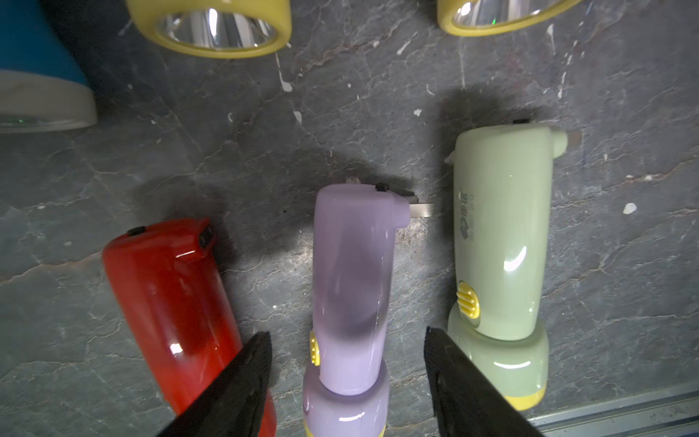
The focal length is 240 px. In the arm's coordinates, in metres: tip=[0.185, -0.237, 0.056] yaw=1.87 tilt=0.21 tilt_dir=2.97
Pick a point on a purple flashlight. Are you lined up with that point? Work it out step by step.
Purple flashlight: pixel (352, 283)
Spot straight below the gripper: (347, 331)
Error right in the image: about 0.002 m
Error up in the image: about 0.020 m
Image right, in the arm's axes = (cos(yaw), sin(yaw)) = (cos(1.87), sin(1.87)) = (-0.295, 0.956)
Image up, in the arm's axes = (-sin(yaw), cos(yaw)) = (-0.956, -0.295)
Move = error right * image right + error up * image up = 0.002 * (-0.295, 0.956) + 0.020 * (-0.956, -0.295) = (-0.020, -0.004) m
Target = tip + move = (0.185, -0.237) + (-0.020, -0.004) = (0.165, -0.241) m
Length of the move = sqrt((-0.020)^2 + (-0.004)^2) = 0.02040 m
Lined up (within 0.02 m)? 0.02040 >= 0.02, so no
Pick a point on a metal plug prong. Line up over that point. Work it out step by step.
Metal plug prong: pixel (418, 207)
Spot straight below the gripper: (347, 331)
Error right in the image: about 0.040 m
Error up in the image: about 0.040 m
Image right, in the arm's axes = (cos(yaw), sin(yaw)) = (cos(1.87), sin(1.87)) = (-0.295, 0.956)
Image up, in the arm's axes = (-sin(yaw), cos(yaw)) = (-0.956, -0.295)
Move = error right * image right + error up * image up = 0.040 * (-0.295, 0.956) + 0.040 * (-0.956, -0.295) = (-0.050, 0.026) m
Target = tip + move = (0.185, -0.237) + (-0.050, 0.026) = (0.135, -0.211) m
Length of the move = sqrt((-0.050)^2 + 0.026^2) = 0.056 m
Lined up before the move (within 0.02 m)? 0.056 >= 0.02, so no
